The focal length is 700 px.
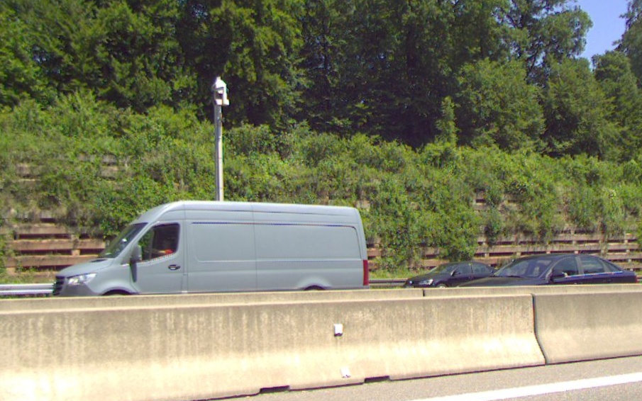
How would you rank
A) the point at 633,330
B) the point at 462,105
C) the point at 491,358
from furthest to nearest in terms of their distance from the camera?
1. the point at 462,105
2. the point at 633,330
3. the point at 491,358

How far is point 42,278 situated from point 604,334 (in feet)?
63.9

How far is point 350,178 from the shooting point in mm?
35169

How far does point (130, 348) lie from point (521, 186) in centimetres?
3745

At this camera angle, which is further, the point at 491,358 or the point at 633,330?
the point at 633,330

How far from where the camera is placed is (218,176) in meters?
27.7

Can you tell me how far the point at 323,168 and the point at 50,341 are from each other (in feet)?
95.3

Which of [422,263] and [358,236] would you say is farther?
[422,263]

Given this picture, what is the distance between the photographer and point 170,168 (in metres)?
30.8

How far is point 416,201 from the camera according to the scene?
37.1 metres

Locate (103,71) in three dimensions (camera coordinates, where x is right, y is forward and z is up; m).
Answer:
(-14.75, 48.19, 8.46)

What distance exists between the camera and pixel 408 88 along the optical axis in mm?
61728

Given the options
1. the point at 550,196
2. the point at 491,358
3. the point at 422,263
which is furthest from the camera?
the point at 550,196

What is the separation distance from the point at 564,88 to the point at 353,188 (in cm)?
4265

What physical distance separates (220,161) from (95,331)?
1033 inches

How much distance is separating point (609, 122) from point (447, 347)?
69709mm

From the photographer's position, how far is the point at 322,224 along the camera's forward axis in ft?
52.3

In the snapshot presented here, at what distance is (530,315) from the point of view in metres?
8.45

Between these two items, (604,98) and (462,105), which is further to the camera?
(604,98)

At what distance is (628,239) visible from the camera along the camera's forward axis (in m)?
44.6

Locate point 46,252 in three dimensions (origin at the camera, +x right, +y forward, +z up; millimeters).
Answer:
(-10614, 27098, -1954)

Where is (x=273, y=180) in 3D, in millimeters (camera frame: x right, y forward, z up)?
(-2208, 32949, 897)

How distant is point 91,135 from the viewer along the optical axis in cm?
2975
